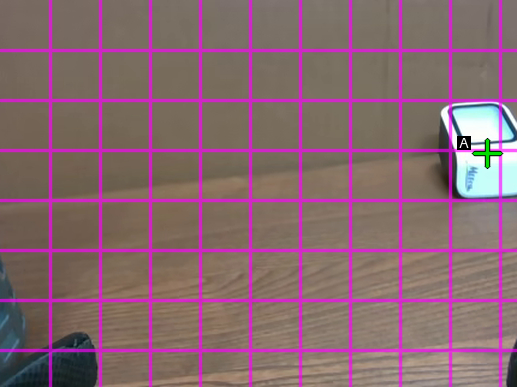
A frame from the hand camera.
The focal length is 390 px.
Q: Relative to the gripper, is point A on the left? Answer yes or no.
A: No.
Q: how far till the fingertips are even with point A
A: About 375 mm.
